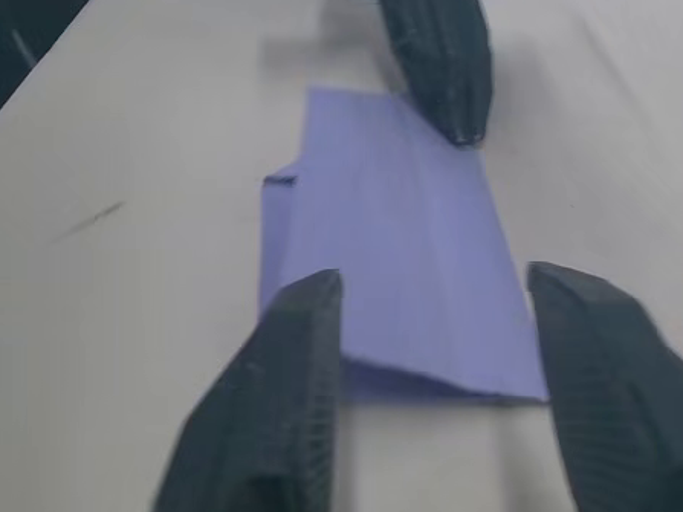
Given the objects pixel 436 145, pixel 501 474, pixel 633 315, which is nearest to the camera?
pixel 633 315

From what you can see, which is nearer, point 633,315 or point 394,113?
point 633,315

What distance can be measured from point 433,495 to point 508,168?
11.9 cm

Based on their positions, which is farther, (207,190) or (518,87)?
(518,87)

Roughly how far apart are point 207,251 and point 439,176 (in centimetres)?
7.4

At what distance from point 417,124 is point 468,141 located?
19mm

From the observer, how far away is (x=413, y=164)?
186 mm

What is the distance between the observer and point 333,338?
0.308 ft

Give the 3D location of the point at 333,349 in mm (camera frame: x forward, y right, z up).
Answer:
(93, -1, -14)

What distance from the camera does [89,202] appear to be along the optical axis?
166 millimetres

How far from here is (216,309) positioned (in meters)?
0.15

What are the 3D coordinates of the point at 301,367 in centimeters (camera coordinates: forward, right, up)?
(7.2, -0.5, -1.3)

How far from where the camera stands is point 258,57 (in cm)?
22.4

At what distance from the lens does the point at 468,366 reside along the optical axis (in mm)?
140

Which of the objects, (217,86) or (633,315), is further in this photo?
(217,86)

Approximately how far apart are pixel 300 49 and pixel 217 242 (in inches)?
4.08

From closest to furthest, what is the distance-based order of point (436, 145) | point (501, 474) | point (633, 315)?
1. point (633, 315)
2. point (501, 474)
3. point (436, 145)

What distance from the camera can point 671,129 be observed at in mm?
233

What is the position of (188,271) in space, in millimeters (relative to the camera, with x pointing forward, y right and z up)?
(157, -39, -4)

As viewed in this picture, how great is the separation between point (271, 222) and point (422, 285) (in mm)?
46

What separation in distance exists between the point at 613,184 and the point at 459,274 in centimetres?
8.7

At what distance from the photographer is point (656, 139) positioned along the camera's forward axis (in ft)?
0.74

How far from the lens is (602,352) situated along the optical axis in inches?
2.74
